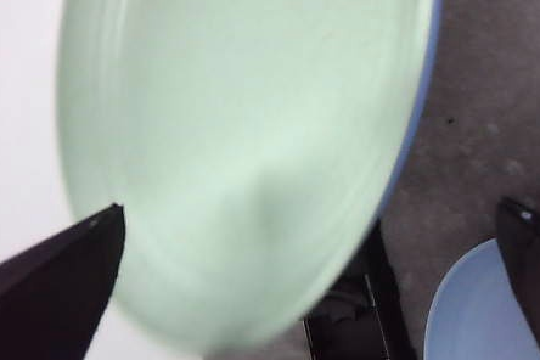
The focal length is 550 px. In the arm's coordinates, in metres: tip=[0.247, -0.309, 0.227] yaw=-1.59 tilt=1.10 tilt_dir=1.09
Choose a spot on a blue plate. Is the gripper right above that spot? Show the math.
Blue plate: at (485, 333)
Spot straight below the gripper: (359, 214)
Gap right in the picture ≈ -0.140 m (as if seen from straight overhead; perspective puts the point's pixel right of the landing spot)
Gap up in the picture ≈ -0.106 m
Picture right, in the arm's axes = (cos(yaw), sin(yaw)) = (cos(-1.59), sin(-1.59)) = (-0.019, -1.000)
Picture up, in the arm's axes = (-sin(yaw), cos(yaw)) = (1.000, -0.019)
Move = gap right × picture right + gap up × picture up = -0.140 × (-0.019, -1.000) + (-0.106) × (1.000, -0.019) = (-0.103, 0.142) m
New position = tip + move = (0.247, -0.309) + (-0.103, 0.142) = (0.144, -0.167) m
Length of the move = √((-0.103)² + 0.142²) = 0.175 m
Lined up (within 0.02 m)? 0.175 ≥ 0.02, so no
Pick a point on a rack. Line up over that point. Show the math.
Rack: at (339, 356)
Spot straight below the gripper: (359, 214)
Gap right in the picture ≈ -0.264 m
Gap up in the picture ≈ -0.156 m
Picture right, in the arm's axes = (cos(yaw), sin(yaw)) = (cos(-1.59), sin(-1.59)) = (-0.019, -1.000)
Picture up, in the arm's axes = (-sin(yaw), cos(yaw)) = (1.000, -0.019)
Move = gap right × picture right + gap up × picture up = -0.264 × (-0.019, -1.000) + (-0.156) × (1.000, -0.019) = (-0.151, 0.267) m
New position = tip + move = (0.247, -0.309) + (-0.151, 0.267) = (0.096, -0.042) m
Length of the move = √((-0.151)² + 0.267²) = 0.307 m
Lined up before the move (within 0.02 m)? 0.307 ≥ 0.02, so no
